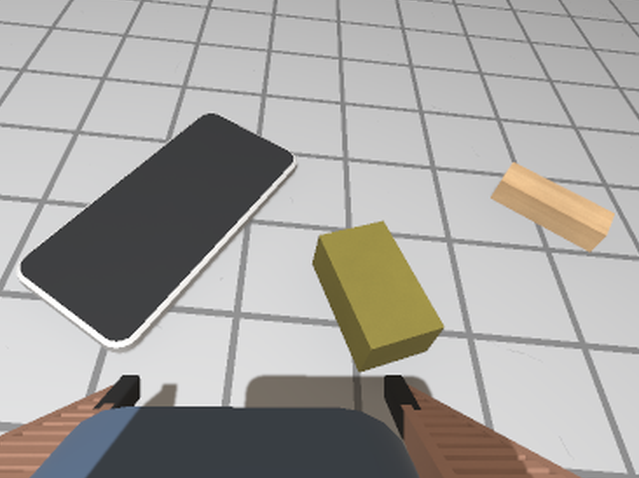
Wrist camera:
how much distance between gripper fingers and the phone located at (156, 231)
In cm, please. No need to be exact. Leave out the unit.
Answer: 11
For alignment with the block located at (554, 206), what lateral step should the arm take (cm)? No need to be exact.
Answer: right: 15
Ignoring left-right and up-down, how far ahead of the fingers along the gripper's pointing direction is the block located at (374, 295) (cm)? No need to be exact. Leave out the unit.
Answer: 6
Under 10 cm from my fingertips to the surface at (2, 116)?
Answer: no
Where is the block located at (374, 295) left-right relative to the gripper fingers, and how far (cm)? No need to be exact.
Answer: right: 5
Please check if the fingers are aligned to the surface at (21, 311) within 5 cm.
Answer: no
